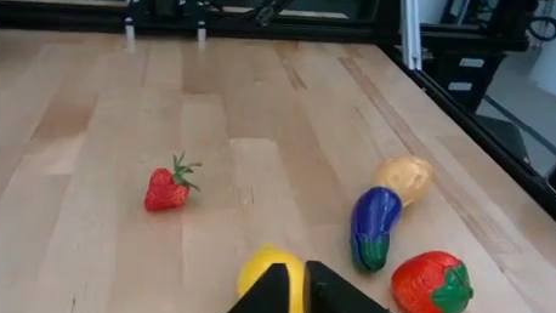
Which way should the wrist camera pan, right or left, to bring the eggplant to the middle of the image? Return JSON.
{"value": "right"}
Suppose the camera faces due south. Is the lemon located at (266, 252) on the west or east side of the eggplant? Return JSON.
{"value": "east"}
